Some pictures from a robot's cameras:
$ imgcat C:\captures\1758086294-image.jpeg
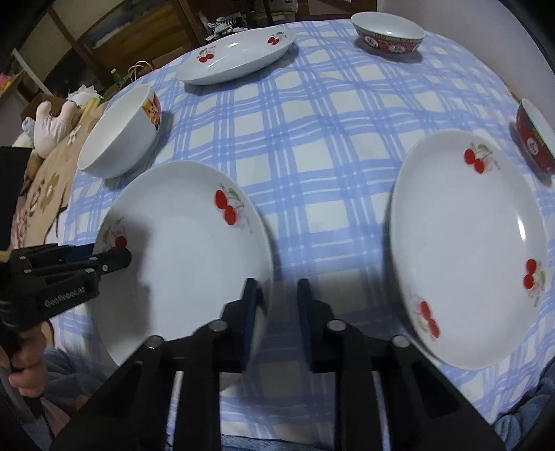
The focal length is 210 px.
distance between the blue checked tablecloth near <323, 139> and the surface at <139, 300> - 215 mm
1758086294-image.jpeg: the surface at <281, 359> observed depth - 125 mm
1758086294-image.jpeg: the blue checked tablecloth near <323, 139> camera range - 167 mm
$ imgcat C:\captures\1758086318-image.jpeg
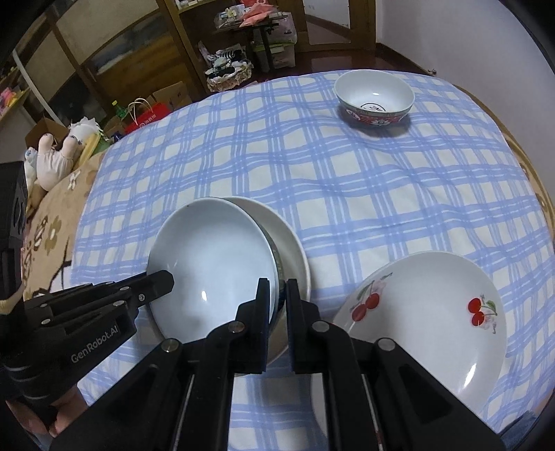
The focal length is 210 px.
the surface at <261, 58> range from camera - 1101 mm
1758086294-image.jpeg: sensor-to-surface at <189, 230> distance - 165 mm
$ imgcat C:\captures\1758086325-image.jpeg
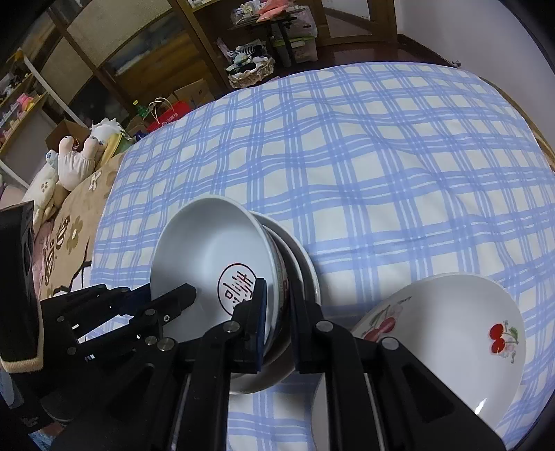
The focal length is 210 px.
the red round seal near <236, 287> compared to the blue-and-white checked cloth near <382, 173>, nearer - the red round seal
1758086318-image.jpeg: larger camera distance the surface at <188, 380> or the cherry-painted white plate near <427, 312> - the cherry-painted white plate near <427, 312>
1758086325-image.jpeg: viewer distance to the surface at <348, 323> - 153 mm
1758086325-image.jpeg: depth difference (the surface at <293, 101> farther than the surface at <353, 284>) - 118 mm
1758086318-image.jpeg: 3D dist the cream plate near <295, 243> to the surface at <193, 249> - 82 mm
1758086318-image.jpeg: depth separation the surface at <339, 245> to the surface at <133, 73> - 662 mm
